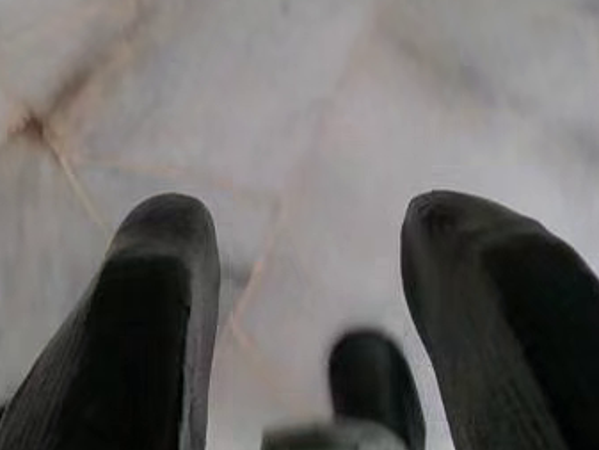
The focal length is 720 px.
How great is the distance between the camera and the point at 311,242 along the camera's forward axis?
2.199 feet

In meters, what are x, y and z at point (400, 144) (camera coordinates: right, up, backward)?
(0.092, 0.074, -0.671)

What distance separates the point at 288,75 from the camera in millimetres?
685

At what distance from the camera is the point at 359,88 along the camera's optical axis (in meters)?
0.679

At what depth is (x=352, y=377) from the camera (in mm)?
639

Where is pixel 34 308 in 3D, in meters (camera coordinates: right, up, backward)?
(-0.260, -0.083, -0.687)

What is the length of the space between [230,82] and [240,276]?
187 mm

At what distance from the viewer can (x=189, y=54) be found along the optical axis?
695 millimetres

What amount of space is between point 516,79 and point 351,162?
0.548 feet

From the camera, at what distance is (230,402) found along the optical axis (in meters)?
0.664

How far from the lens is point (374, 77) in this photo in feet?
2.226

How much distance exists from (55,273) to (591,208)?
19.58 inches

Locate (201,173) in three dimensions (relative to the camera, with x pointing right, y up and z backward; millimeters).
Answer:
(-95, 49, -684)

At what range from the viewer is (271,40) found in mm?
690

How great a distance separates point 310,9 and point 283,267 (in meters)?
0.250

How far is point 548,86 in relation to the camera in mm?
662

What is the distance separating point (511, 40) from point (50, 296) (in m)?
0.498

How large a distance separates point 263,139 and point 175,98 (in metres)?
0.098
